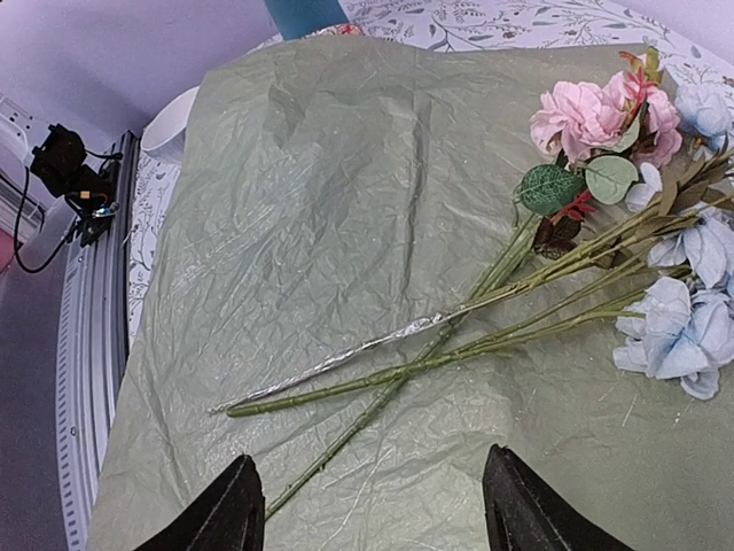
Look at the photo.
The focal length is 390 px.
Question: Which direction in the picture, left or right, would the pink bloom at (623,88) travel if it were pushed directly away from the gripper?
Answer: right

Question: Would it be wrong to say the pink bloom is in the left half of the picture?
Answer: yes

